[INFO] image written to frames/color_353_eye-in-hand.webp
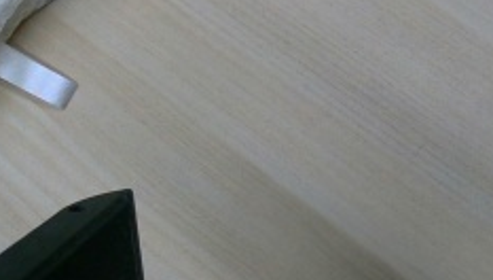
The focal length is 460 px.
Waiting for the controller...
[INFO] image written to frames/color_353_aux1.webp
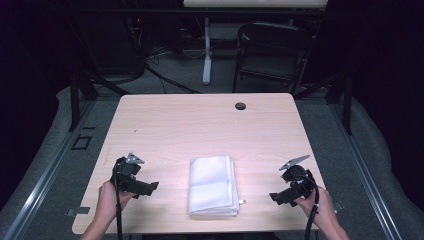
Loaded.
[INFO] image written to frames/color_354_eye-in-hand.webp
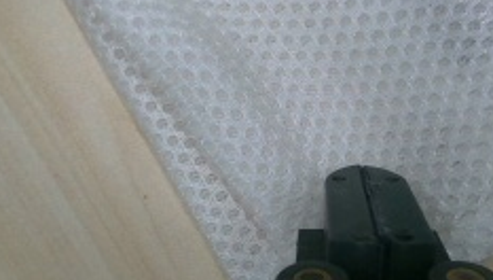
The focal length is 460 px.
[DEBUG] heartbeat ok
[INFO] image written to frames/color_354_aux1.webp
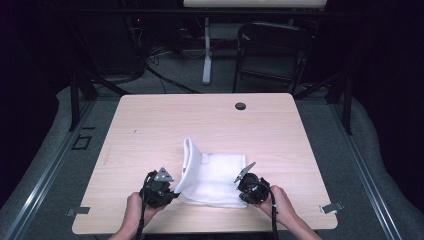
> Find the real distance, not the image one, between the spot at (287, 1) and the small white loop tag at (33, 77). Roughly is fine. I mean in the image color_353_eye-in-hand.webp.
The real-world distance between the spot at (287, 1) and the small white loop tag at (33, 77) is approximately 9 centimetres.
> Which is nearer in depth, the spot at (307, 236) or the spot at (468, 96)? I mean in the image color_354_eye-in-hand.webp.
Of the spot at (307, 236) and the spot at (468, 96), the one in front from the camera's view is the spot at (307, 236).
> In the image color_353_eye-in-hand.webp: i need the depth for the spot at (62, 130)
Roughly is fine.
The estimated depth of the spot at (62, 130) from the camera is 17 centimetres.
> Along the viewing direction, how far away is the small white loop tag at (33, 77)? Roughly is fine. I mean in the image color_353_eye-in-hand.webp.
The estimated depth of the small white loop tag at (33, 77) from the camera is 17 centimetres.
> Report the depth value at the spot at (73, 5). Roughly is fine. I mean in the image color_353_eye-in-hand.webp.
From where the picture was taken, the spot at (73, 5) is about 18 centimetres away.
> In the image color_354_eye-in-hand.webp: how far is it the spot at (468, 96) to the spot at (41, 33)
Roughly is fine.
The real-world distance between the spot at (468, 96) and the spot at (41, 33) is approximately 11 centimetres.
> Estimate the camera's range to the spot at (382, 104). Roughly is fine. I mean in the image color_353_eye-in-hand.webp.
Along the camera's viewing axis, the spot at (382, 104) is 15 centimetres out.
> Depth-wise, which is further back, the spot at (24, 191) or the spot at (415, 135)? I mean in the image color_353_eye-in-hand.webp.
Measured from the camera, the farther of the spot at (24, 191) and the spot at (415, 135) is the spot at (24, 191).
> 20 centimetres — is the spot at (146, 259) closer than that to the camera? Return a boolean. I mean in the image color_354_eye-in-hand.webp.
True
